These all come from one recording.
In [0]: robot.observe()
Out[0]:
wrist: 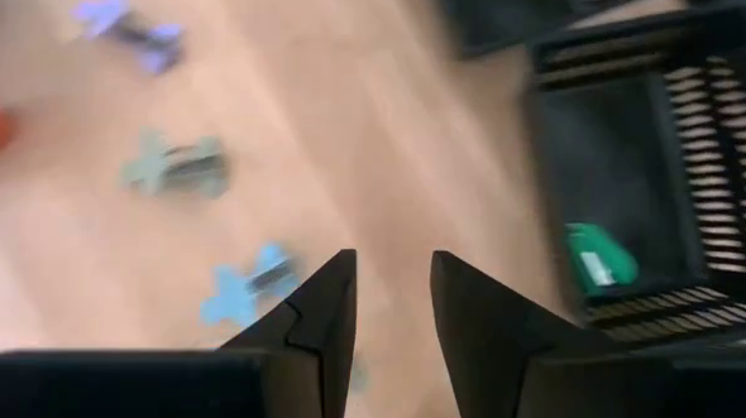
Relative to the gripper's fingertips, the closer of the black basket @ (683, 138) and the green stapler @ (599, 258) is the green stapler.
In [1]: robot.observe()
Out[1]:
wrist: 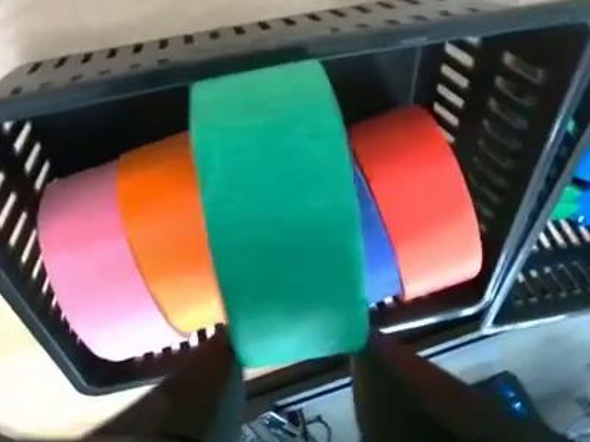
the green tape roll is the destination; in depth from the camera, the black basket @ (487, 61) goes closer
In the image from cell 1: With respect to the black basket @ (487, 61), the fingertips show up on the left side of the frame.
